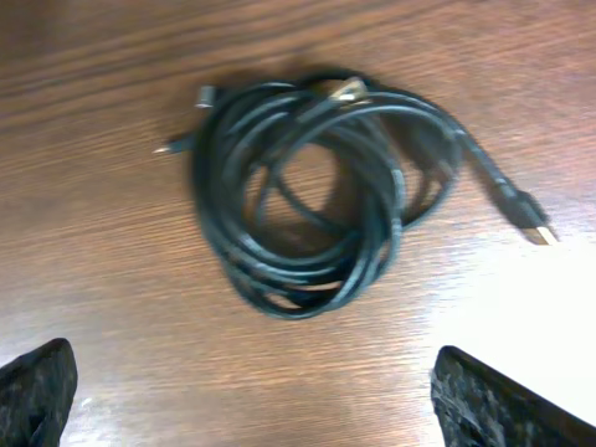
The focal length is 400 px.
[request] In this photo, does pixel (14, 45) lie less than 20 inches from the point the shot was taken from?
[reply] Yes.
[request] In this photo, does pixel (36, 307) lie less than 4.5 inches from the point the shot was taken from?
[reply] No.
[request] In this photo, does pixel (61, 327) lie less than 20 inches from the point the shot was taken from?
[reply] Yes.
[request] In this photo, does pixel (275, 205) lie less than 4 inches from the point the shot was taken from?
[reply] No.
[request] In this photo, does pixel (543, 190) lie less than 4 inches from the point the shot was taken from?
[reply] No.
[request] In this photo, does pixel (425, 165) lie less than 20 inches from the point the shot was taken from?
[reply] Yes.
